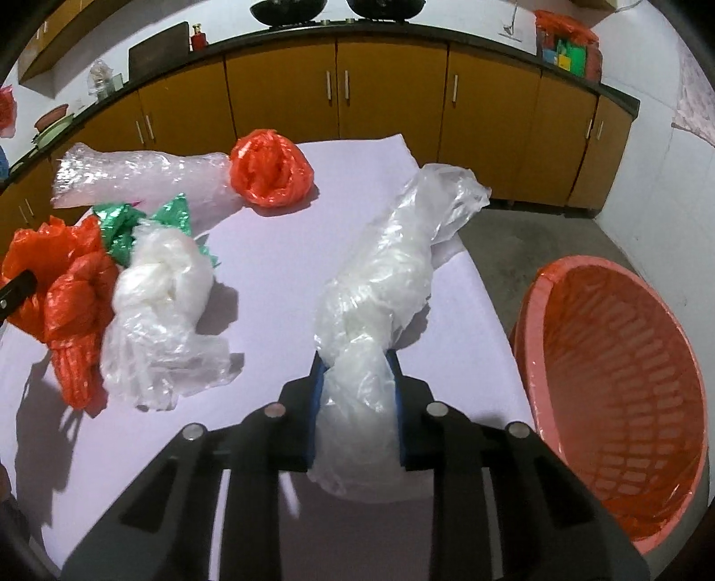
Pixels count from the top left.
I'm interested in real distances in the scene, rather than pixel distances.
Going straight from the point at (149, 222) to the point at (318, 98) covers 85.5 cm.
Between the point at (260, 148) and the point at (149, 222), the more distant from the lens is the point at (260, 148).
From the look of it, the point at (505, 143) is 86.1 cm from the camera.
The straight-line distance between the point at (324, 124) and the point at (556, 128) is 96.6 cm.
The distance from the camera to the point at (324, 124) is 81.8 cm.
Relative to the camera, the point at (229, 91) sits at a depth of 67.5 cm.
